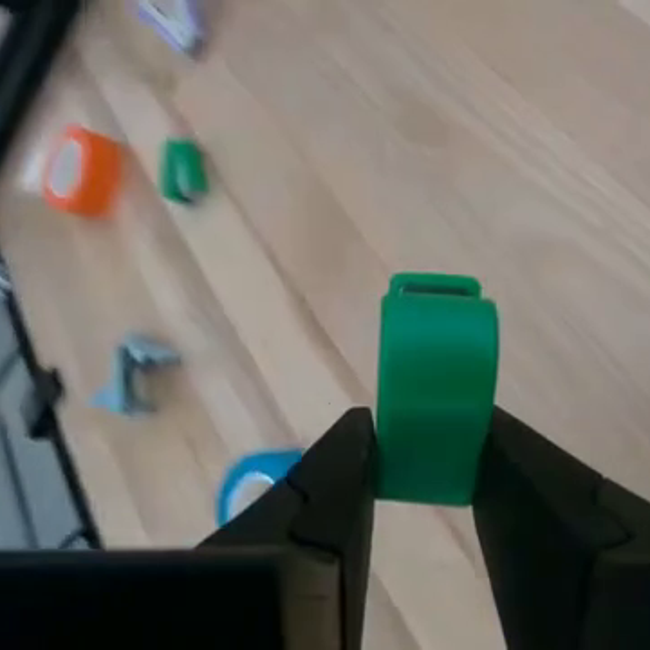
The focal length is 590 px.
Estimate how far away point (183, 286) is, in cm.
36.6
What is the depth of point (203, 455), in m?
0.341
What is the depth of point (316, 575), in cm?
4.6
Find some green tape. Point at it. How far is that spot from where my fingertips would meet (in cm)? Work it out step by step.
Where the fingertips would meet: pixel (419, 427), depth ≈ 10.9 cm
Green tape: pixel (441, 325), depth ≈ 8.5 cm
Forward = object depth - fingertip depth = 8.5 - 10.9 = -2.4 cm
Right of the fingertips ≈ 0.1 cm
Down from the fingertips ≈ -1.9 cm
Total distance = √(forward² + right² + down²) = √((-2.4)² + 0.1² + (-1.9)²) = 3.1 cm
